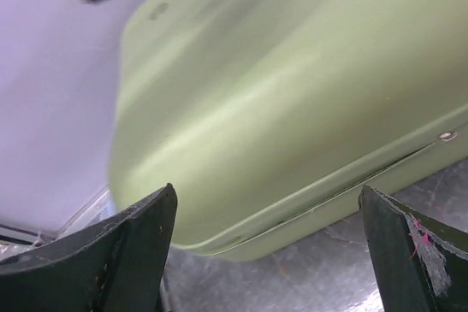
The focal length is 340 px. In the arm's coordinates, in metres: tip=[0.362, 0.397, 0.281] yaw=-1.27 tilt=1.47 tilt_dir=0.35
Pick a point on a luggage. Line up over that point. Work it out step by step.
Luggage: pixel (325, 71)
Spot straight below the gripper: (303, 221)
Gap right in the picture: about 0.022 m
Gap up in the picture: about 0.104 m
Picture right, in the arm's axes = (cos(yaw), sin(yaw)) = (cos(-1.27), sin(-1.27)) = (0.296, -0.955)
Picture up, in the arm's axes = (-sin(yaw), cos(yaw)) = (0.955, 0.296)
Move = gap right * picture right + gap up * picture up = 0.022 * (0.296, -0.955) + 0.104 * (0.955, 0.296) = (0.106, 0.010) m
Target = tip + move = (0.362, 0.397) + (0.106, 0.010) = (0.468, 0.407) m
Length of the move = sqrt(0.106^2 + 0.010^2) = 0.106 m
Lined up already (within 0.02 m)? 0.106 >= 0.02, so no
